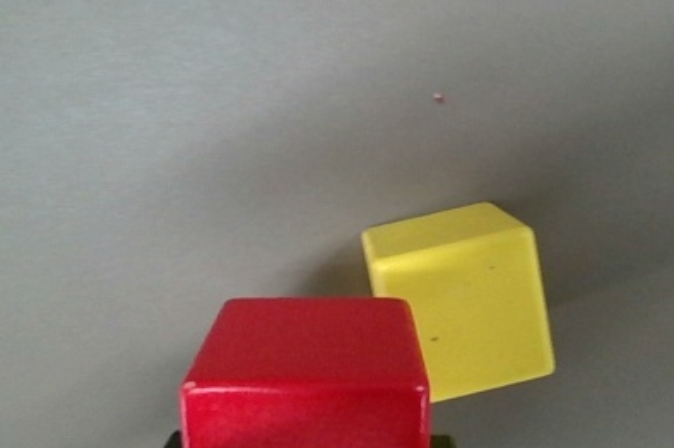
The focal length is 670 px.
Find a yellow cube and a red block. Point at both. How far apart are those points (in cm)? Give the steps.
Yellow cube: pixel (461, 301), depth ≈ 21.1 cm
Red block: pixel (300, 440), depth ≈ 13.4 cm
Gap in the image plane ≈ 4.9 cm
Depth gap = 21.1 - 13.4 = 7.7 cm
Straight-line distance = √(gap in the image plane² + depth gap²) = √(4.9² + 7.7²) = 9.1 cm
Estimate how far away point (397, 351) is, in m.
0.146
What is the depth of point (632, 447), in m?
0.273
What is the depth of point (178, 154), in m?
0.237
